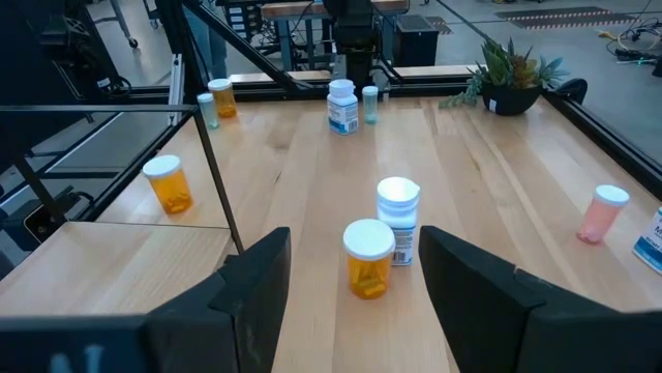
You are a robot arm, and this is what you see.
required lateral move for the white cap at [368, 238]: right
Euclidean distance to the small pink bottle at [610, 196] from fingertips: 34 cm
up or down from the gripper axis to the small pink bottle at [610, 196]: down
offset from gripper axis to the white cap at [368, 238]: 2 cm to the right, 9 cm down
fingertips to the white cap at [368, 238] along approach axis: 16 cm
